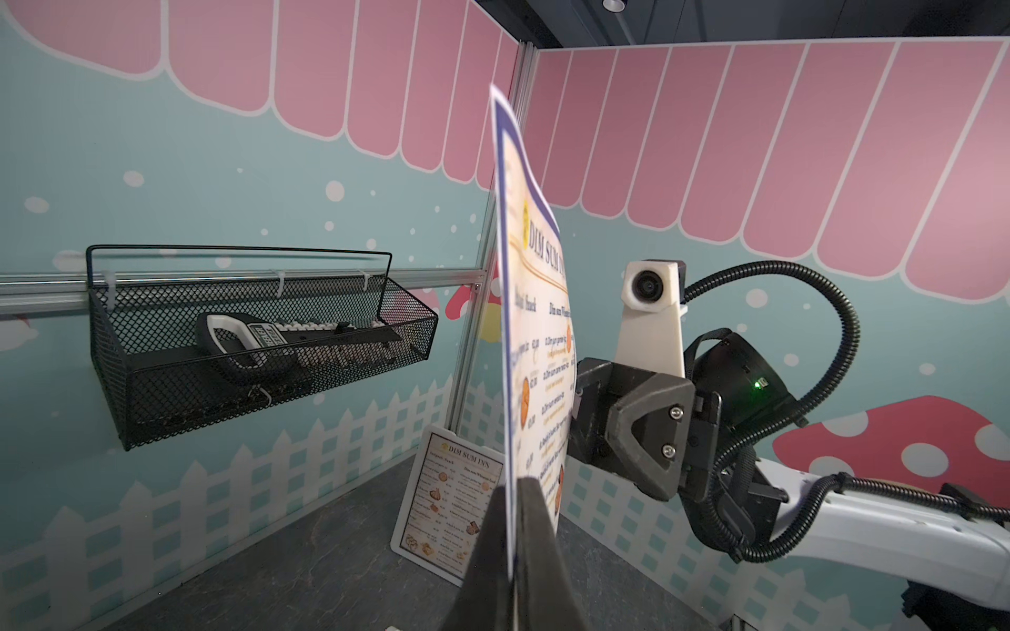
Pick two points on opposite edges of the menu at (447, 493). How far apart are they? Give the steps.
True span ≈ 21.4 cm
Edges: (422, 565), (466, 443)
Apparent span = √((466 − 422)² + (565 − 443)²) = 130 px
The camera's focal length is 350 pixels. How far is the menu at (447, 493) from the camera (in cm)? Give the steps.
Depth = focal length × true span ÷ apparent span = 350 × 21.4 ÷ 130 = 57.6 cm
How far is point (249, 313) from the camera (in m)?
0.49
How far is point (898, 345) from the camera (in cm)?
52.4
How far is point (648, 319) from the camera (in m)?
0.24
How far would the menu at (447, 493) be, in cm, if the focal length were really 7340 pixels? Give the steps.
Depth = focal length × true span ÷ apparent span = 7340 × 21.4 ÷ 130 = 1208.3 cm
